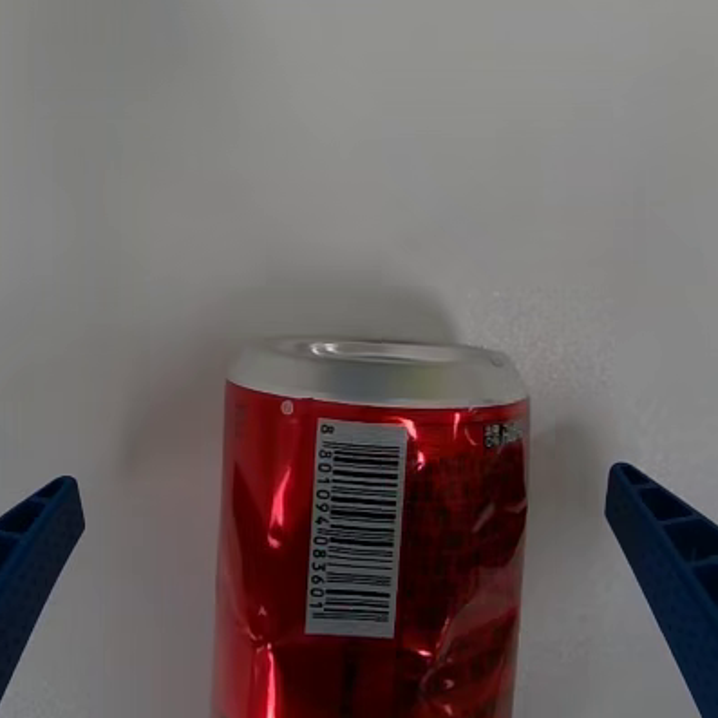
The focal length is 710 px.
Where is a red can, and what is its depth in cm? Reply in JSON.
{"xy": [371, 612], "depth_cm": 10.3}
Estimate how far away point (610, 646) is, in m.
0.15
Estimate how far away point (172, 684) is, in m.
0.15
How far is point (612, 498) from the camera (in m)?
0.14
